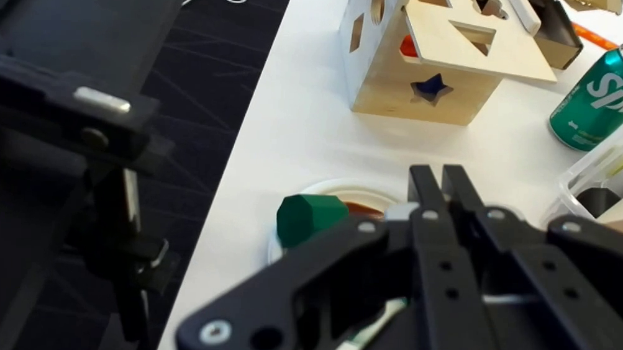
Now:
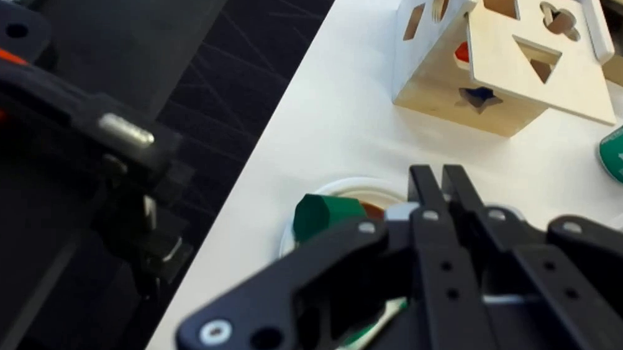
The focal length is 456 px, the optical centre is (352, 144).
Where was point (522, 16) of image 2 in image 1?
[453, 4]
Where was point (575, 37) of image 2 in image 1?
[504, 16]
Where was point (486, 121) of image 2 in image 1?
[442, 112]
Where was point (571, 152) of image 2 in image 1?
[526, 130]
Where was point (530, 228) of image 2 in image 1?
on the gripper
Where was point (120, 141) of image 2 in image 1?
[98, 110]
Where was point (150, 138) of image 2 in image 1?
[127, 105]
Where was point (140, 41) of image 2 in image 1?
[98, 51]
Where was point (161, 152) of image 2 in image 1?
[141, 115]
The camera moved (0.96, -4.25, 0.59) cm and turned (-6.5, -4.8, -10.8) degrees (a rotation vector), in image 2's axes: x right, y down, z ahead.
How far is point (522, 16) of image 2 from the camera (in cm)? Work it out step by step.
Match in image 1: (453, 4)
Lens distortion: small
Without the rotation = (453, 4) rotated by (6.5, 4.8, 10.8) degrees = (530, -32)
Disparity in y = -32 − 16 = -48 px
Pixels from centre = -32 − 144 = -176 px
Depth = (focal length × move down − pixels from centre × move ahead) / disparity = (456 × (-4.25) − (-176) × 0.59) / (-48) = (-1938 − (-103.84)) / (-48) = -1834.16 / (-48) = 38.2 cm
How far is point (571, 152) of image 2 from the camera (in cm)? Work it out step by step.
Match in image 1: (526, 130)
Lens distortion: small
Without the rotation = (526, 130) rotated by (6.5, 4.8, 10.8) degrees = (577, 115)
Disparity in y = 115 − 152 = -37 px
Pixels from centre = 115 − 144 = -29 px
Depth = (focal length × move down − pixels from centre × move ahead) / disparity = (456 × (-4.25) − (-29) × 0.59) / (-37) = (-1938 − (-17.11)) / (-37) = -1920.89 / (-37) = 51.9 cm
